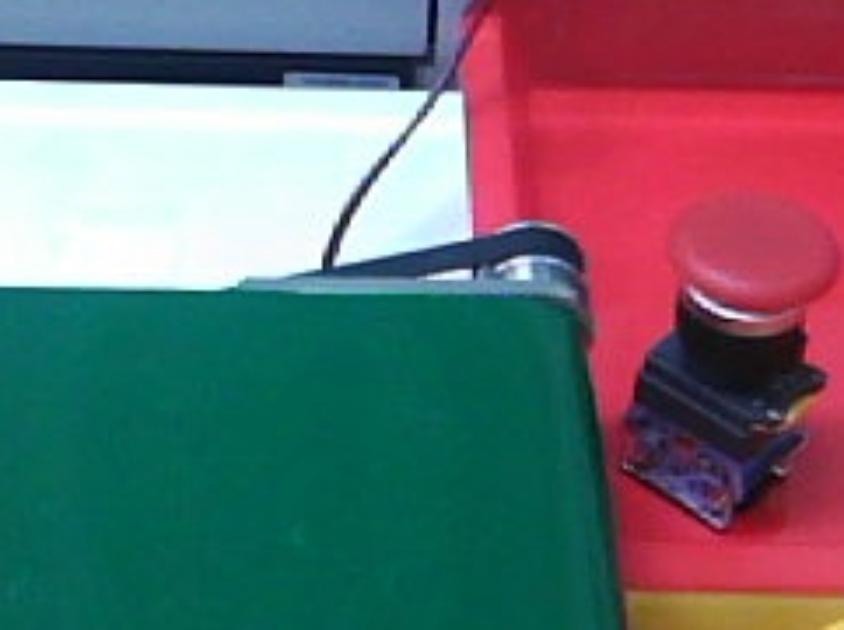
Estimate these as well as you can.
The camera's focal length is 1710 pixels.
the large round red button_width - 3.6 cm.
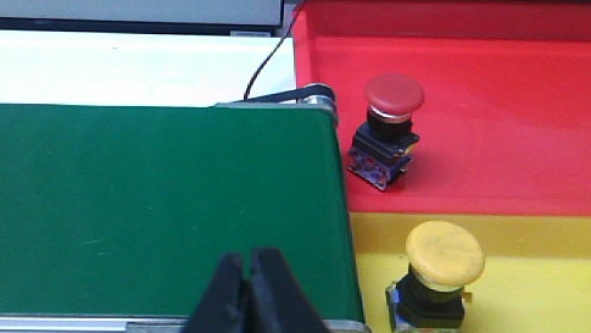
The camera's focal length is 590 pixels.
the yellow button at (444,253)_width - 3.6 cm.
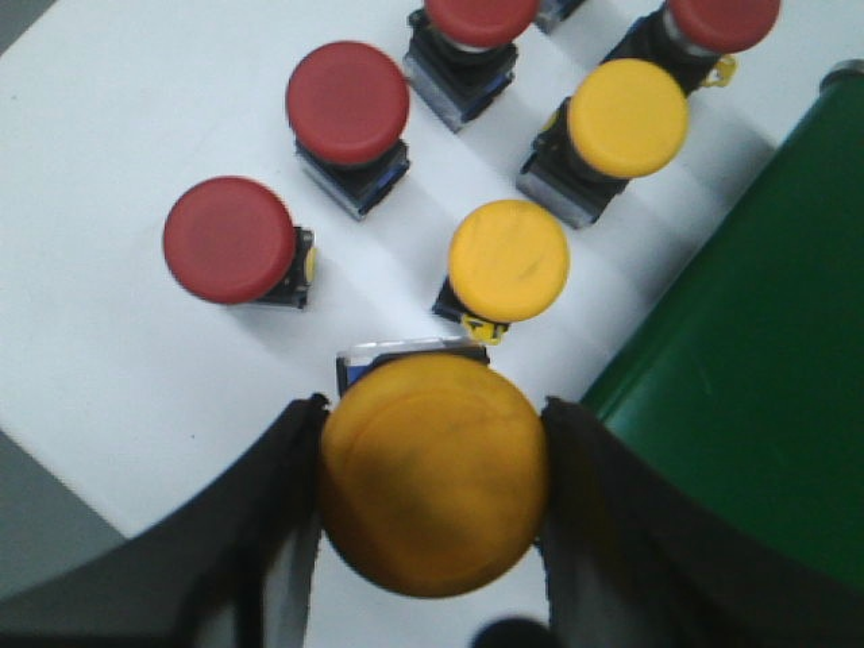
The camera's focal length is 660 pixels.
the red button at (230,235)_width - 3.8 cm.
